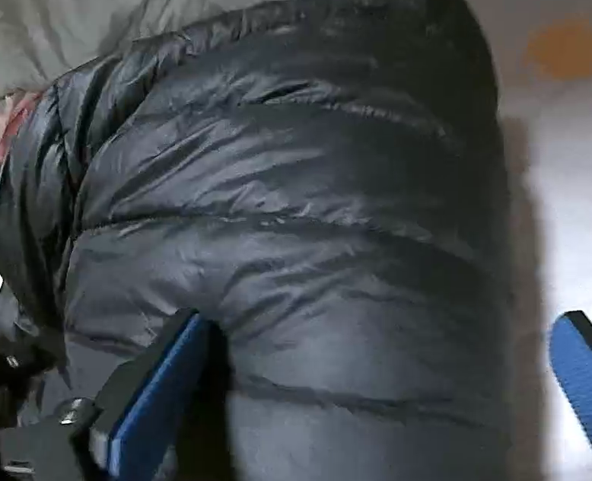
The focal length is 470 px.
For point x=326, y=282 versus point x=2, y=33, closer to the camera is point x=326, y=282.
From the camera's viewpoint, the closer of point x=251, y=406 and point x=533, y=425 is point x=251, y=406.
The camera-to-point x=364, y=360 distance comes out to 102mm.
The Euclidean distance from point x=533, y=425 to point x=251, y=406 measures 114mm.
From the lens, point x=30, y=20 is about 675mm away.
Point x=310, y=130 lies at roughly 127mm from the camera.
